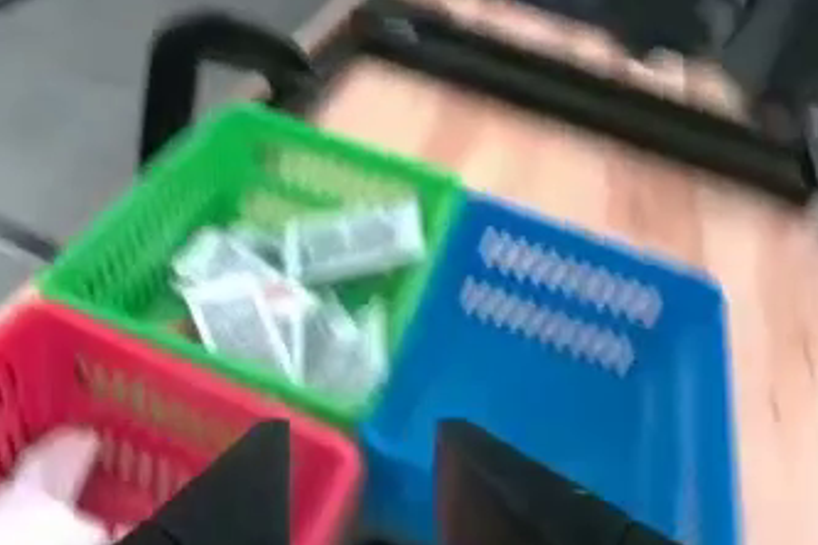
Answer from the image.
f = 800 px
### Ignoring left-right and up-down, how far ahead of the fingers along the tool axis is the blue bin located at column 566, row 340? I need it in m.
0.228 meters.

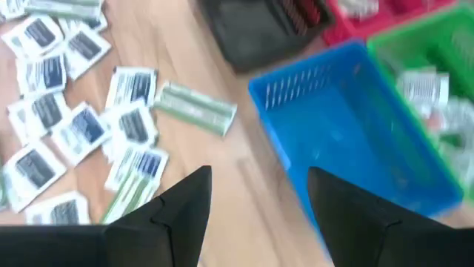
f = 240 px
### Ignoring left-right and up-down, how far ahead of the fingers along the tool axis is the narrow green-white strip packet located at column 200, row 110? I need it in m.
0.152 meters.

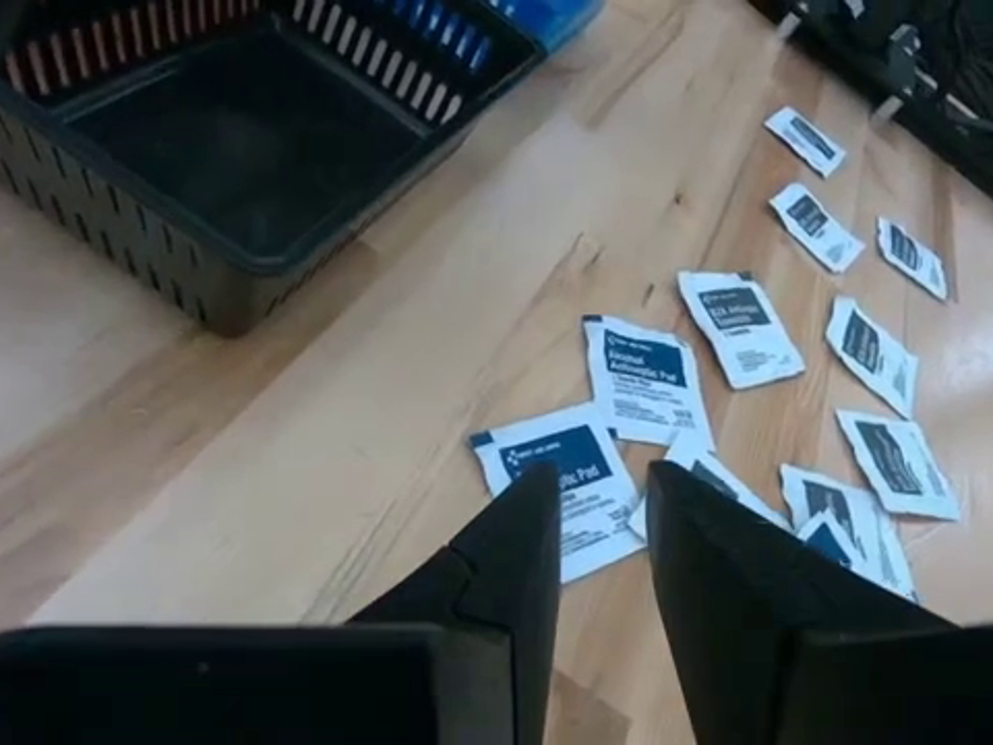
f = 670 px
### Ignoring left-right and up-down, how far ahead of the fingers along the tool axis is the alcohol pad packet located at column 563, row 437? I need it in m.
0.102 meters.

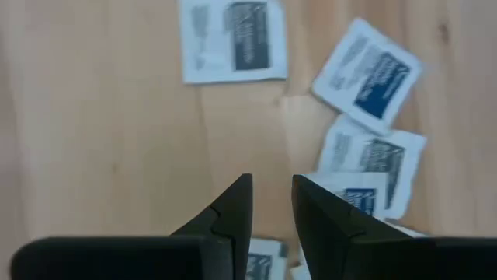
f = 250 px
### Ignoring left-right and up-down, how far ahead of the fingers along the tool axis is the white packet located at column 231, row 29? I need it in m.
0.051 meters.

